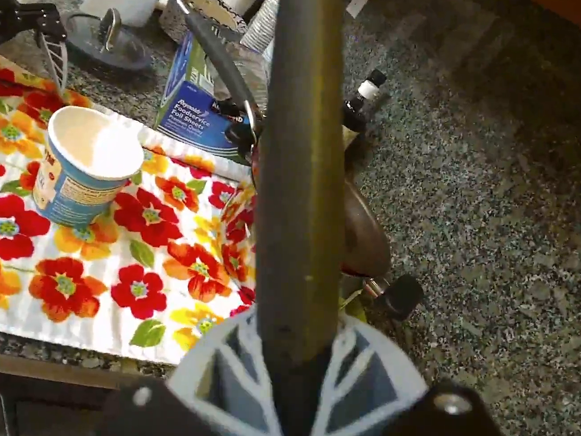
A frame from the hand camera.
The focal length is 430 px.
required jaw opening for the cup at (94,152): 7.7 cm
